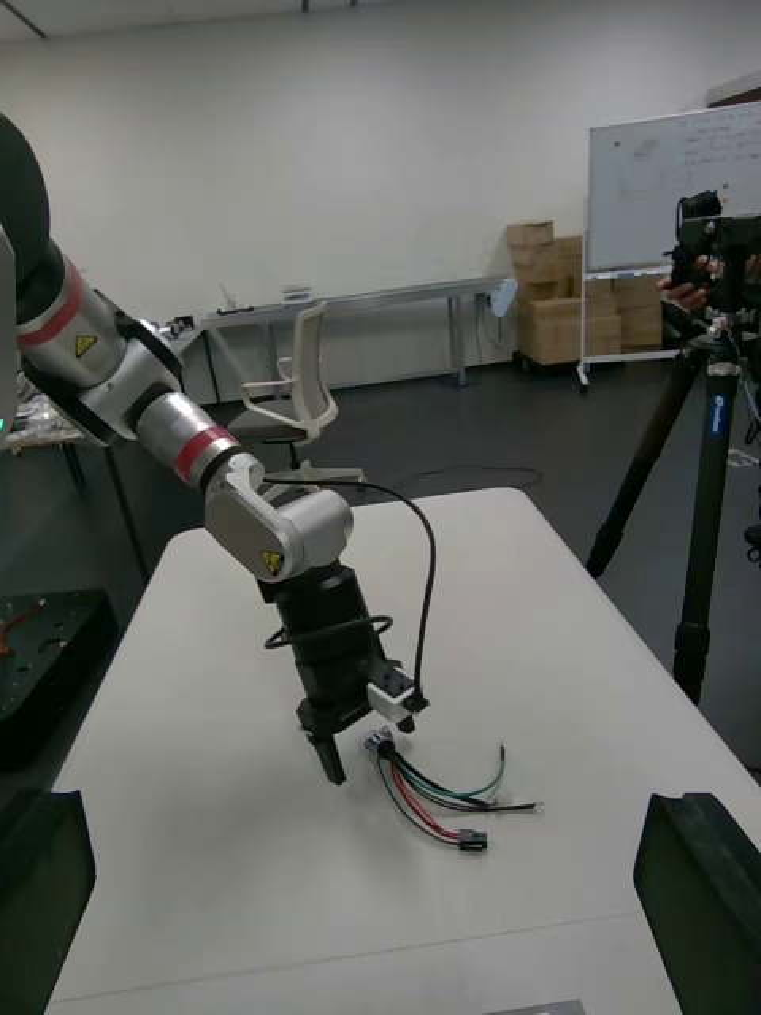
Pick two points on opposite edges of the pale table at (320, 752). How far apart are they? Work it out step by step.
Physical size ≈ 73.4 cm
Edges: (70, 752), (730, 752)
Size in the image = 730 − 70 = 660 px
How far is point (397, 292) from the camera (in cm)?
455.5
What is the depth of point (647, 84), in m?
4.40
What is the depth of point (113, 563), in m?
2.72
